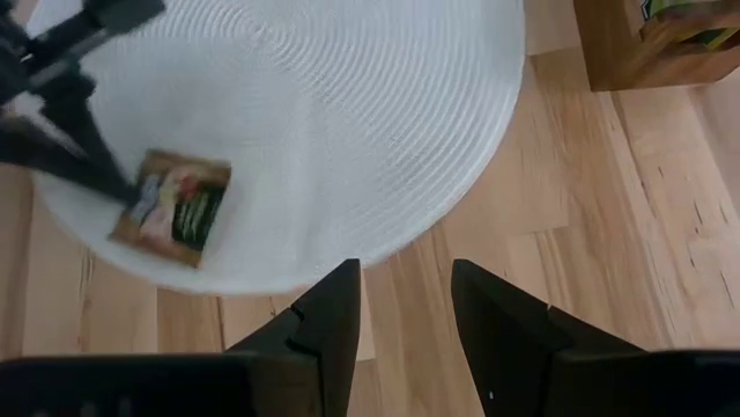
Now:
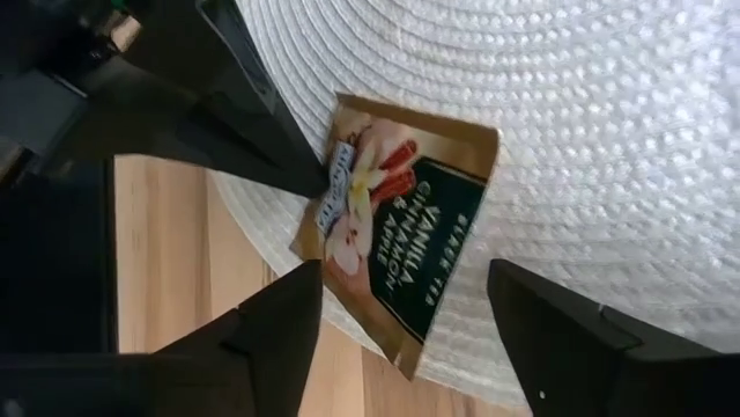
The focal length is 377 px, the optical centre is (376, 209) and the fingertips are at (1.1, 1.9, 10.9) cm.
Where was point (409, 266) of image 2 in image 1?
[194, 222]
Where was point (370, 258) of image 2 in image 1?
[173, 224]
